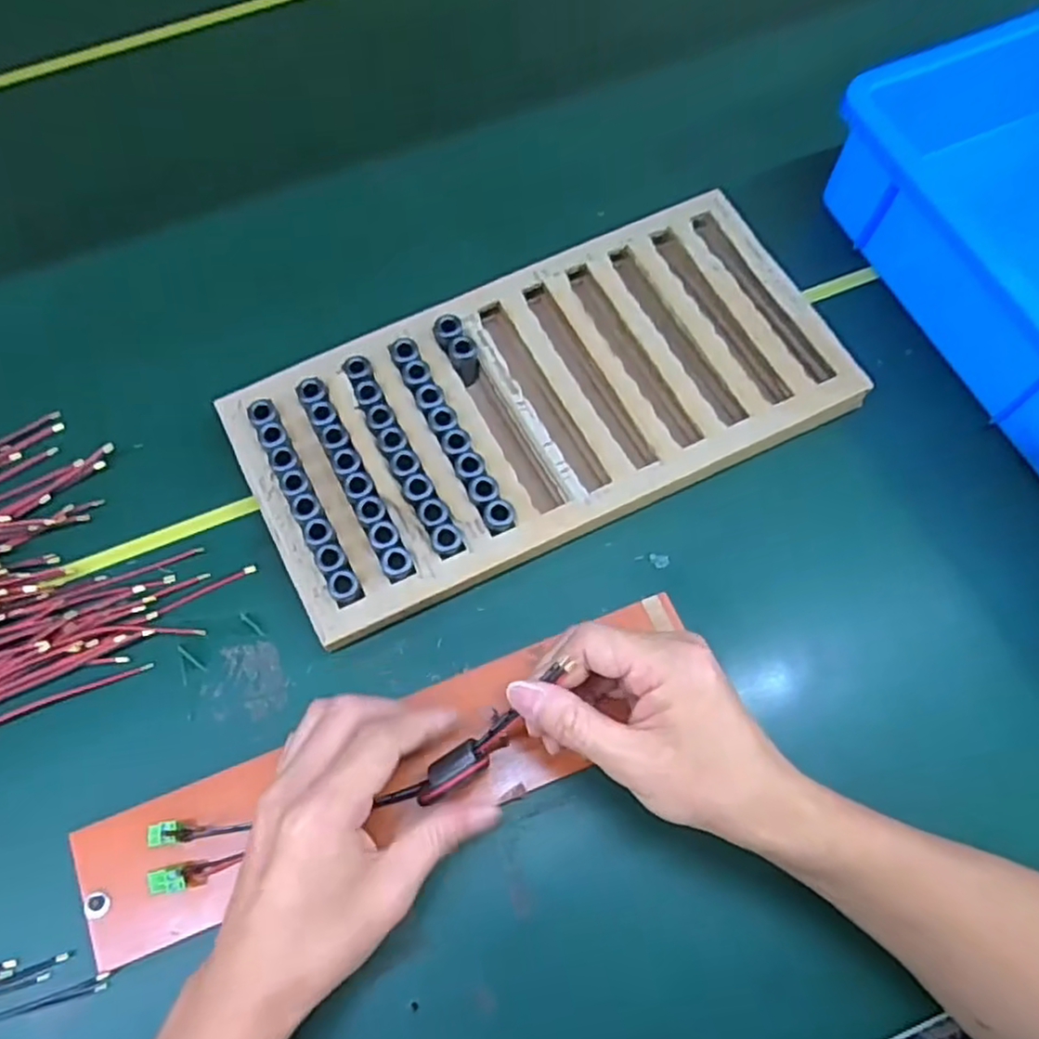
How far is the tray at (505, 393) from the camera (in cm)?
43.9
